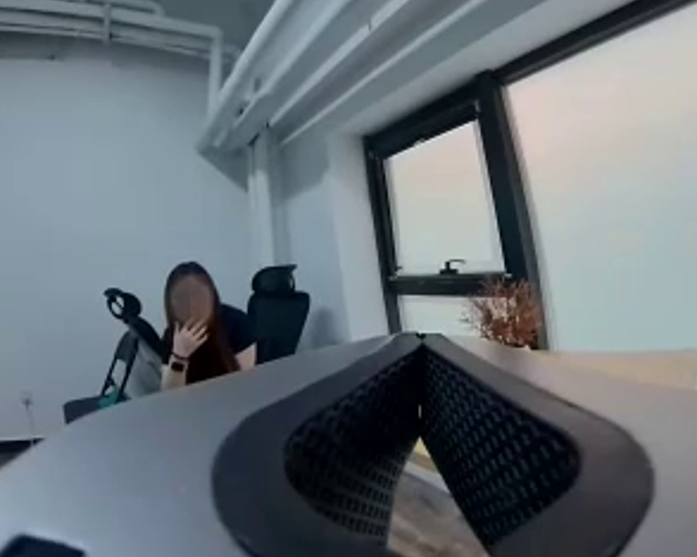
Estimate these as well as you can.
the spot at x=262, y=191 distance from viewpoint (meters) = 2.4
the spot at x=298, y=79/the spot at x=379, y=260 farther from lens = spot at x=379, y=260
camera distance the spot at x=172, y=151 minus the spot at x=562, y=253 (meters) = 1.2
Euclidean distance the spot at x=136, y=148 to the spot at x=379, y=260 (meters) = 1.9
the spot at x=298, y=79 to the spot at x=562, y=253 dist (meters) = 1.4
